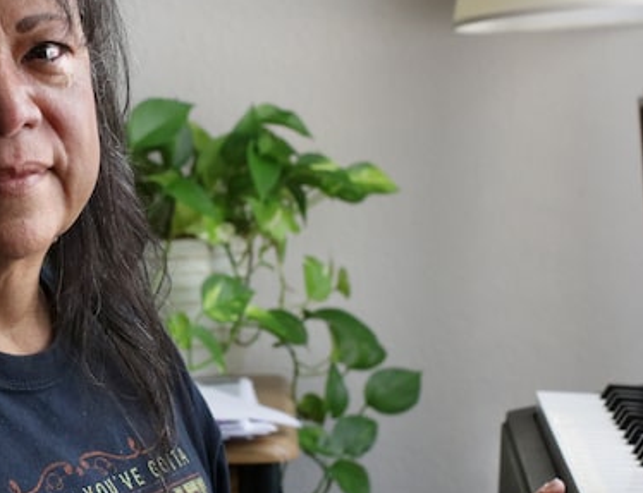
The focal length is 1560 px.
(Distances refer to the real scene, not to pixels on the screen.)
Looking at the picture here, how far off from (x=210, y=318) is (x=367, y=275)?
0.32 m

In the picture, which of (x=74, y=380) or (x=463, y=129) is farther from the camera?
(x=463, y=129)

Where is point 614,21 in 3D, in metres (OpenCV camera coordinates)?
(0.35, -0.27, 1.88)

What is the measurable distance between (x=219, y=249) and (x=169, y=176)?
6.5 inches

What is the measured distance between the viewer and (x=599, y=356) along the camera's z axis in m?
2.00

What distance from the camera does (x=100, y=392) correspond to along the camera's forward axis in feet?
3.64

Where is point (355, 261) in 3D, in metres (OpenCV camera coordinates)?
(0.04, 0.02, 1.99)

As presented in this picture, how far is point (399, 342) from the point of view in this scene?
2.00 meters

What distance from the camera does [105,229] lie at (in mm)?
1207

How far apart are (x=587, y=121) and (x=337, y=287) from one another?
0.38m

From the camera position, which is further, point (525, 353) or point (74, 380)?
point (525, 353)

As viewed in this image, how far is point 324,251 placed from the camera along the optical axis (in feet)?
6.53

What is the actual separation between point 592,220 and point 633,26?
246mm

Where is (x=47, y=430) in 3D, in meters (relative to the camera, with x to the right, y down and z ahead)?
(-0.18, 0.12, 1.04)

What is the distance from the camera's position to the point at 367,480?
6.08 feet

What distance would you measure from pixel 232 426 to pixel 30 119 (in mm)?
571

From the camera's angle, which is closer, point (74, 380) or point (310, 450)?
point (74, 380)

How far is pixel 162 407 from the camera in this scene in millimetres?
1143

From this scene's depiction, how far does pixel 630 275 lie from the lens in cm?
199

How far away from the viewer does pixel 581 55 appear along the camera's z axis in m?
1.97

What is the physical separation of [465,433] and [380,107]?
1.42 feet
